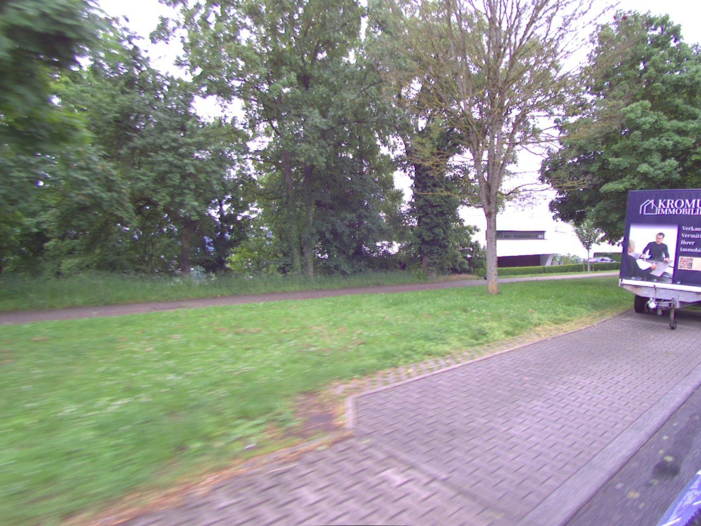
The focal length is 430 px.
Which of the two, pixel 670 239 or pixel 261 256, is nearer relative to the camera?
pixel 670 239

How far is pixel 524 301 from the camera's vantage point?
36.6ft

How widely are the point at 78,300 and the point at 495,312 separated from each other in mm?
11228

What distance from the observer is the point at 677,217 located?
914cm

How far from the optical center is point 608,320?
361 inches

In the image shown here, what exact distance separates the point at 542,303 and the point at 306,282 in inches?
382

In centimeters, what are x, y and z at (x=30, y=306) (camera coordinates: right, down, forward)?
(-852, 111, 1186)

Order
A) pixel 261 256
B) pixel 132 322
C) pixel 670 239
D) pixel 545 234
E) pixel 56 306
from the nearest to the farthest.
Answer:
pixel 132 322 < pixel 670 239 < pixel 56 306 < pixel 261 256 < pixel 545 234

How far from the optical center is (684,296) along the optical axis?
9092 millimetres

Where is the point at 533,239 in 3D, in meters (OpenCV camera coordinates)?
(21.92, -2.74, 51.32)

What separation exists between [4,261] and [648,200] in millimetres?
47144

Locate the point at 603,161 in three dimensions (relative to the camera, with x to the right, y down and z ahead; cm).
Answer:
(1006, -389, 1697)

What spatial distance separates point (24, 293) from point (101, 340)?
25.3ft

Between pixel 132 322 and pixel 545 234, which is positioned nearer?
pixel 132 322

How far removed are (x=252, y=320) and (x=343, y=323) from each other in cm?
191

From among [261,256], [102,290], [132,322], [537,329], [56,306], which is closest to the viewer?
[537,329]

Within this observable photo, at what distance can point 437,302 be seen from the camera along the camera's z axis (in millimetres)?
10308

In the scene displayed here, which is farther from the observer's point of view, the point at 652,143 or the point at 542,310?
the point at 652,143

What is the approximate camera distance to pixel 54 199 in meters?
13.7

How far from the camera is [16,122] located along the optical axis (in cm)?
573

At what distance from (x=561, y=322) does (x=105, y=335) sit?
8.52 m

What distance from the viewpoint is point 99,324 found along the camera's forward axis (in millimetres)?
8434

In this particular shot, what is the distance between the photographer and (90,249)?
907 inches
